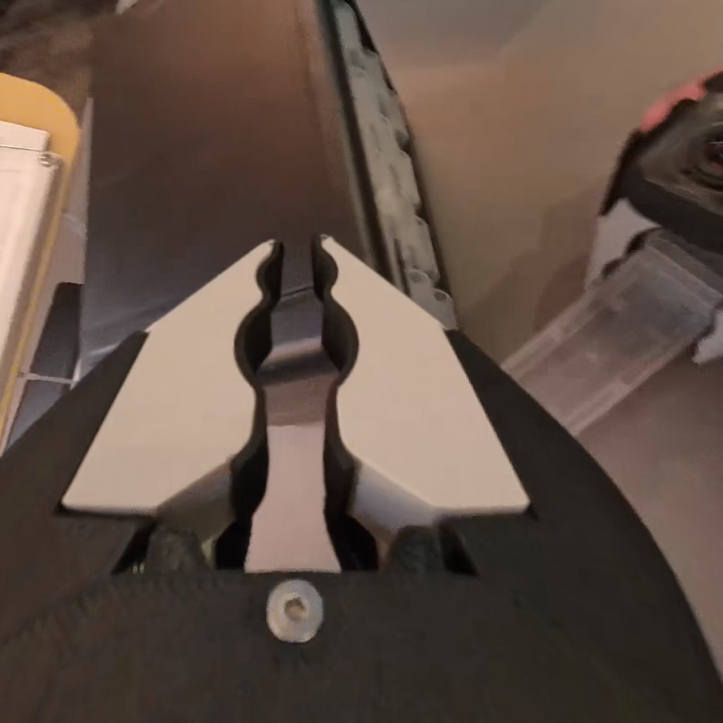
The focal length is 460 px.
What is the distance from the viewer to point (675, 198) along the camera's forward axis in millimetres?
154

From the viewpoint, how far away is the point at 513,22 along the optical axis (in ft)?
1.259

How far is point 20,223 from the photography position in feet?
1.028

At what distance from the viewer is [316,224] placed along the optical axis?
178mm

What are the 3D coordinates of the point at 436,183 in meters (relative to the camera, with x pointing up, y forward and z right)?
(0.159, 0.391, 0.062)

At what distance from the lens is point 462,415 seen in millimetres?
82

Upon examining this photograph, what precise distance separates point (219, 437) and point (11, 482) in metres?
0.030

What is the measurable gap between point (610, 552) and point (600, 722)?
2.1 centimetres

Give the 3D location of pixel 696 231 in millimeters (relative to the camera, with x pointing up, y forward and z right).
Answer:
(45, 161, 106)

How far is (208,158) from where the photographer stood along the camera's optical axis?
0.203 metres

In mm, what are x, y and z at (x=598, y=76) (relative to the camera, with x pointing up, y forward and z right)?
(227, 357, 182)

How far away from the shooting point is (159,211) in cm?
21.0

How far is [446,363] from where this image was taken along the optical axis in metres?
0.091

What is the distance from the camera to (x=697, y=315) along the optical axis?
0.320m
